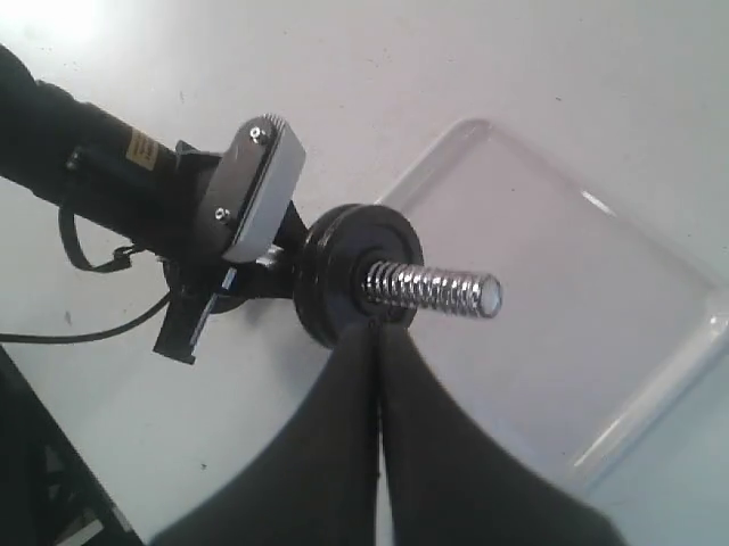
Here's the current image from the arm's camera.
Input: Of the surface at column 490, row 35 and the tray located at column 604, row 342, which sits deeper in the scene?
Output: The surface at column 490, row 35.
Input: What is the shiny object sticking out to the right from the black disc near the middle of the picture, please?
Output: It is a coiled metal spring.
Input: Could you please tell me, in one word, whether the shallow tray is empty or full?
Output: Empty
Input: does the camera sit more than 43 inches from the surface at column 115, row 306
Answer yes or no.
Output: No.
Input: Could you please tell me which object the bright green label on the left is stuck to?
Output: The label is yellowish, not green; it's on the black cylinder.
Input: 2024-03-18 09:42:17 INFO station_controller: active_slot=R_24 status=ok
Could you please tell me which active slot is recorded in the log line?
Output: The active slot recorded in the log line is R_24.
